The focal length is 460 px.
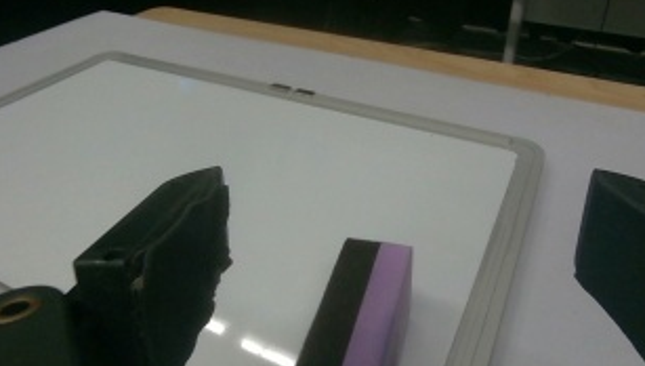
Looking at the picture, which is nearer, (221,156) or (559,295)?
(559,295)

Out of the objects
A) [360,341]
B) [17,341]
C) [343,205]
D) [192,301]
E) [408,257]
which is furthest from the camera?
[343,205]

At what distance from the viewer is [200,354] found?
213 millimetres

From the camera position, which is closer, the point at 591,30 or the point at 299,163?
the point at 299,163

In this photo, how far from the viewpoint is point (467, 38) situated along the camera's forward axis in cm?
185.9

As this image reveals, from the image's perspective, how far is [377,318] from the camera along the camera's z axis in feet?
0.533

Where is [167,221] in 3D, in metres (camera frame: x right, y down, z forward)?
(-0.024, 0.006, 0.074)

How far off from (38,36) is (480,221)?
590 mm

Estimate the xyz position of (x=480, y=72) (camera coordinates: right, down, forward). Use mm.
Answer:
(162, -113, 453)

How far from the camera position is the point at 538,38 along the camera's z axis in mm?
1637

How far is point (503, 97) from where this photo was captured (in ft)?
1.277

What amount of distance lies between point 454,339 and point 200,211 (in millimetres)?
163

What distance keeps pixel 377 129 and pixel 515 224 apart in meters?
0.131

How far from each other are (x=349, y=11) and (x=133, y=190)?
1580 mm

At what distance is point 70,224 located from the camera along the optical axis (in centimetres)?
28.8

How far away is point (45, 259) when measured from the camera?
0.874 ft

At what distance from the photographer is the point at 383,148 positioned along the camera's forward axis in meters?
0.328

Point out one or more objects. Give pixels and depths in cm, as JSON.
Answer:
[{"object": "eraser", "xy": [358, 337], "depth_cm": 15.8}]
